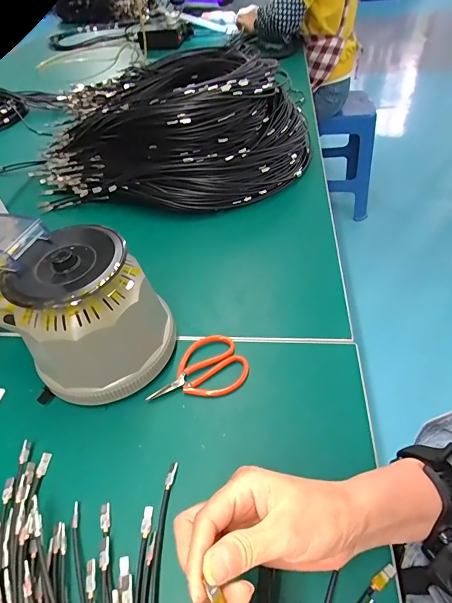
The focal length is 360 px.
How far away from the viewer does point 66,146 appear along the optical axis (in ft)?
2.531

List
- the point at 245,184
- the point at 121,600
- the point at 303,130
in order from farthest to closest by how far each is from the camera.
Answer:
the point at 303,130 > the point at 245,184 > the point at 121,600

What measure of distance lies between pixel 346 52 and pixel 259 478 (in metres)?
1.651

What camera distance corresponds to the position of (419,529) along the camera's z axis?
275mm

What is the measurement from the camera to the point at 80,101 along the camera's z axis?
3.240 ft

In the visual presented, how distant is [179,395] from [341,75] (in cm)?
146.3

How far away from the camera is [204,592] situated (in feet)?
0.643

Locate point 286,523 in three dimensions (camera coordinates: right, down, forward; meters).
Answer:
(0.036, 0.133, 0.218)

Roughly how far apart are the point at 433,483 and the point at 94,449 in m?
0.308

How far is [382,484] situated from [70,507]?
272 mm

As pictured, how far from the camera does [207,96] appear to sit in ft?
1.911

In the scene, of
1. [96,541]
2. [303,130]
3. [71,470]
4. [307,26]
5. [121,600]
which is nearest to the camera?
[121,600]

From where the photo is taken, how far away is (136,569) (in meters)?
0.300

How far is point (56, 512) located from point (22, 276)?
0.724 ft

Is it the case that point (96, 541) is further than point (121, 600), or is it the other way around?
point (96, 541)

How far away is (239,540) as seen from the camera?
214 mm

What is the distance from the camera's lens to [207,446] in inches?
14.33

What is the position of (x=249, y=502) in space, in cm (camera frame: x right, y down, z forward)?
(1.6, 13.0, 23.6)

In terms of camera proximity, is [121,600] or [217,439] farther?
[217,439]

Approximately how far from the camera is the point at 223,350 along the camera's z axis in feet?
1.432

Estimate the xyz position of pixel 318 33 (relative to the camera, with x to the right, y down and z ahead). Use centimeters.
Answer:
(32.1, -92.5, 125.7)

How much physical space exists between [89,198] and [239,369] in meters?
0.472

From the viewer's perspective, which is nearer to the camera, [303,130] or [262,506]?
[262,506]
